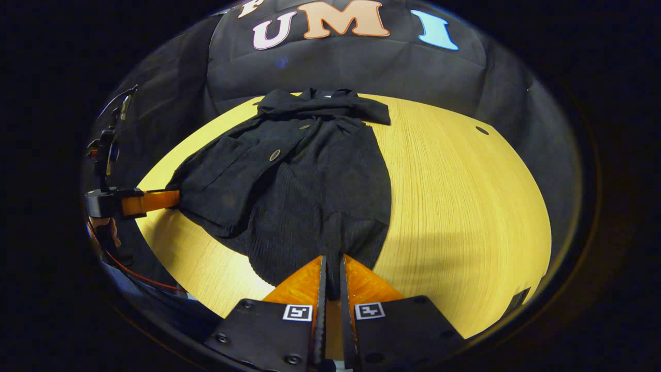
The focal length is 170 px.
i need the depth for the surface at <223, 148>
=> The camera is 26.1 cm from the surface at <223, 148>.
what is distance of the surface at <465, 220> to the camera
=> It's about 15.4 cm away.
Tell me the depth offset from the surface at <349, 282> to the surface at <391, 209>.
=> The surface at <391, 209> sits 8.4 cm further back.
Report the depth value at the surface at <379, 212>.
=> Depth: 16.9 cm.
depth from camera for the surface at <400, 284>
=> 11.4 cm, roughly.
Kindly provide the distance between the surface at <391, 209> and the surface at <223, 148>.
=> 29.4 cm
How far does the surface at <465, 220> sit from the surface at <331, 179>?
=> About 17.7 cm.
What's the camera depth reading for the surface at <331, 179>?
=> It's roughly 20.3 cm from the lens.
